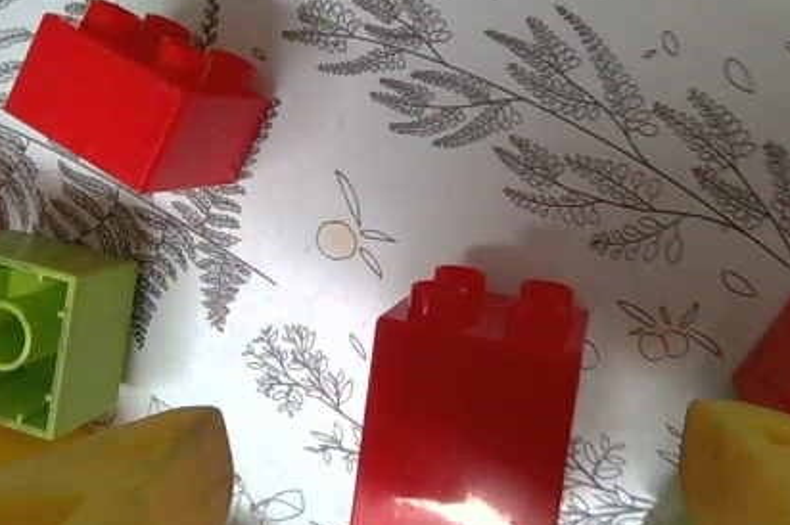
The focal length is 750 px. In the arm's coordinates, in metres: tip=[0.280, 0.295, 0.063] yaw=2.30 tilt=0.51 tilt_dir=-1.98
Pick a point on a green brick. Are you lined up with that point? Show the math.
Green brick: at (29, 311)
Going straight down, the gripper lands at: (482, 396)
Error right in the picture ≈ -0.090 m
Error up in the picture ≈ 0.008 m
Picture right, in the arm's axes = (cos(yaw), sin(yaw)) = (cos(2.30), sin(2.30)) = (-0.666, 0.746)
Picture up, in the arm's axes = (-sin(yaw), cos(yaw)) = (-0.746, -0.666)
Move = error right × picture right + error up × picture up = -0.090 × (-0.666, 0.746) + 0.008 × (-0.746, -0.666) = (0.054, -0.072) m
Target = tip + move = (0.280, 0.295) + (0.054, -0.072) = (0.334, 0.223) m
Distance to move = √(0.054² + (-0.072)²) = 0.090 m
Lined up (within 0.02 m)? 0.090 ≥ 0.02, so no
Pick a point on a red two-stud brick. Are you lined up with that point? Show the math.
Red two-stud brick: at (162, 114)
Going straight down, the gripper lands at: (482, 396)
Error right in the picture ≈ -0.053 m
Error up in the picture ≈ 0.043 m
Picture right, in the arm's axes = (cos(yaw), sin(yaw)) = (cos(2.30), sin(2.30)) = (-0.666, 0.746)
Picture up, in the arm's axes = (-sin(yaw), cos(yaw)) = (-0.746, -0.666)
Move = error right × picture right + error up × picture up = -0.053 × (-0.666, 0.746) + 0.043 × (-0.746, -0.666) = (0.003, -0.068) m
Target = tip + move = (0.280, 0.295) + (0.003, -0.068) = (0.283, 0.227) m
Distance to move = √(0.003² + (-0.068)²) = 0.068 m
Lined up (within 0.02 m)? 0.068 ≥ 0.02, so no
